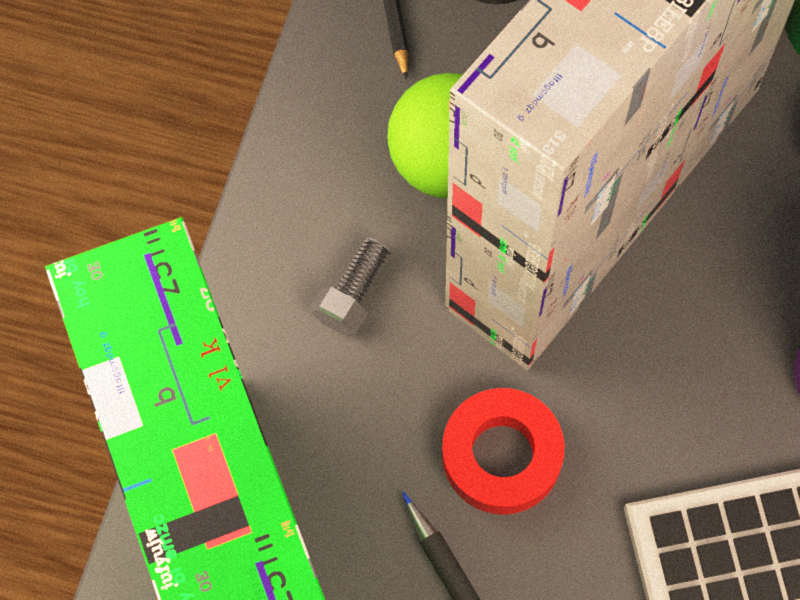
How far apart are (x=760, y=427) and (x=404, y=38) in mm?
291

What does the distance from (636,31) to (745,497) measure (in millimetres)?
286

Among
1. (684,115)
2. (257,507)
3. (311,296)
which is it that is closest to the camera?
(257,507)

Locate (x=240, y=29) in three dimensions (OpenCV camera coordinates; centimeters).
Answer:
(-16.7, -28.3, 174.2)

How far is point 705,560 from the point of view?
0.82m

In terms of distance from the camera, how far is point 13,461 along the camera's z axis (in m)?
1.59

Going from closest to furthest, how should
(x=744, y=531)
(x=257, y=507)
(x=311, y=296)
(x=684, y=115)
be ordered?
1. (x=257, y=507)
2. (x=684, y=115)
3. (x=744, y=531)
4. (x=311, y=296)

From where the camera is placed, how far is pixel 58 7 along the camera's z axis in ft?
5.76

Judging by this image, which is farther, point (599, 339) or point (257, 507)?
point (599, 339)

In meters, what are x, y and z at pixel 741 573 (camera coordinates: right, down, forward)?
(0.169, 0.135, 0.824)

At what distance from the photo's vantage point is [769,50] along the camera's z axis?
869mm

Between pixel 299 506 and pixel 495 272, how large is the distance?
0.17 meters

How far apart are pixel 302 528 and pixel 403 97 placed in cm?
23.1

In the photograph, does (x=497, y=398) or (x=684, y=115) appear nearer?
(x=684, y=115)

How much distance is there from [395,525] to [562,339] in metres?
0.13

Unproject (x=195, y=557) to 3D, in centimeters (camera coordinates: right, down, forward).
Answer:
(-7.6, 9.6, 61.8)

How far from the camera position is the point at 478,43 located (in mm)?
940

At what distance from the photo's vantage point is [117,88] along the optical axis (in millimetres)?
1721

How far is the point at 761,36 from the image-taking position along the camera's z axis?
818 millimetres

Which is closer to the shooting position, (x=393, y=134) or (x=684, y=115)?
(x=684, y=115)

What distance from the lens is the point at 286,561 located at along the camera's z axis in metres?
0.62

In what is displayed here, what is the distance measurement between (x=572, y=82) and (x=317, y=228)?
287 millimetres

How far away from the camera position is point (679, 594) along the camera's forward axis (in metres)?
0.82
